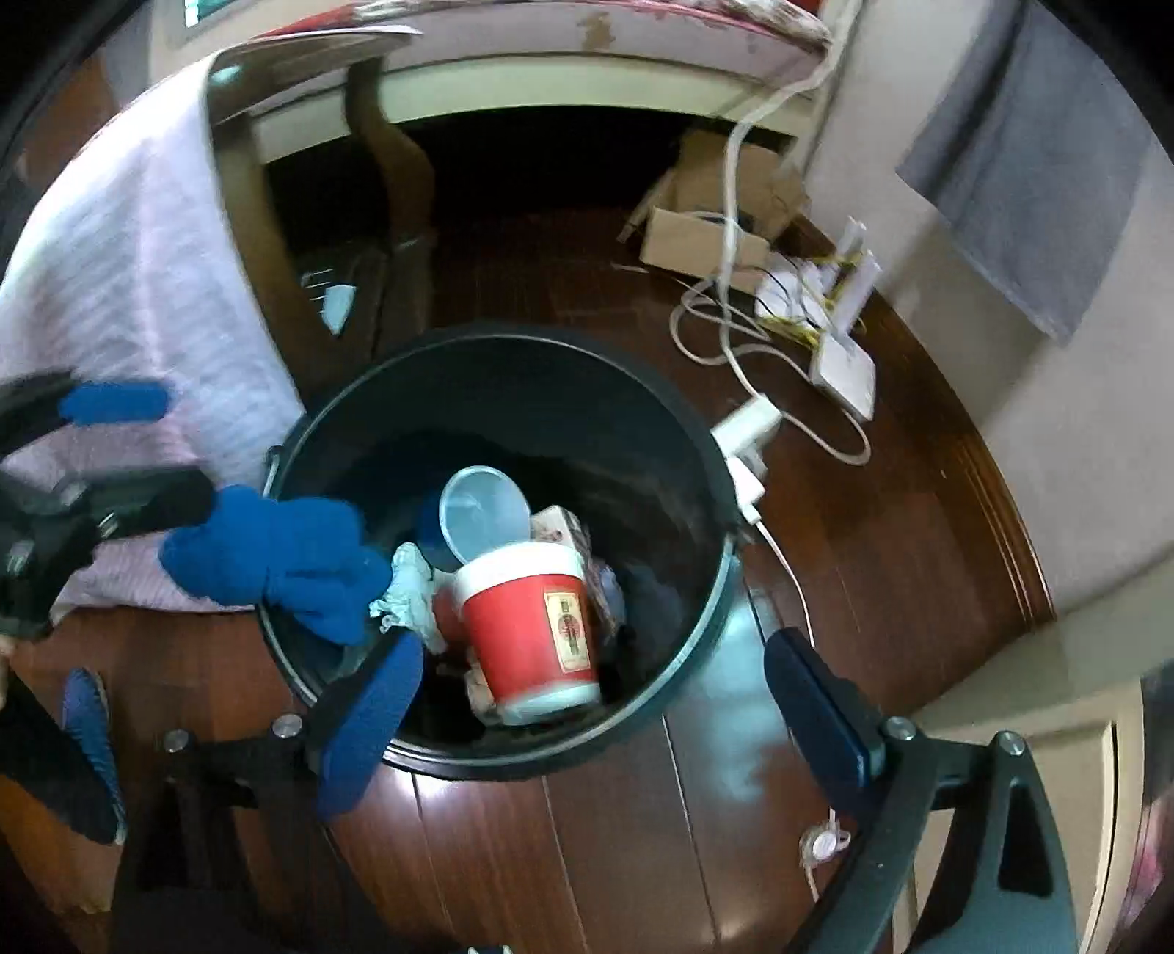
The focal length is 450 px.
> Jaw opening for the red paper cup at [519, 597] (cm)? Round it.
6 cm
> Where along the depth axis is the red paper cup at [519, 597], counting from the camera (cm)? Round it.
20 cm
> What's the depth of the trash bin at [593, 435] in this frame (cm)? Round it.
30 cm
